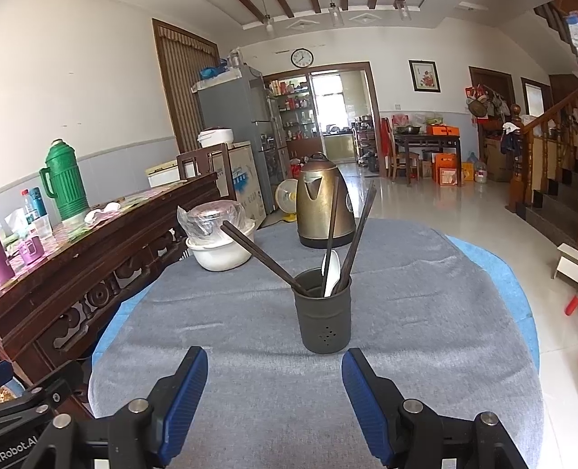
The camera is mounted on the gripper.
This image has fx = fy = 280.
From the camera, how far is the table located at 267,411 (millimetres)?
284 millimetres.
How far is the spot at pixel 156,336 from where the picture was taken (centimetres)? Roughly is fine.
45 centimetres.
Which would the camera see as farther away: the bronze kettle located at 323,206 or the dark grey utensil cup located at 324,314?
The bronze kettle.
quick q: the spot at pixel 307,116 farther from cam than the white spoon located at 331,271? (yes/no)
Yes.
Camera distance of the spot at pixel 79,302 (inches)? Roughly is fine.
19 inches.
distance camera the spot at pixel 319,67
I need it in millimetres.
4033 millimetres.
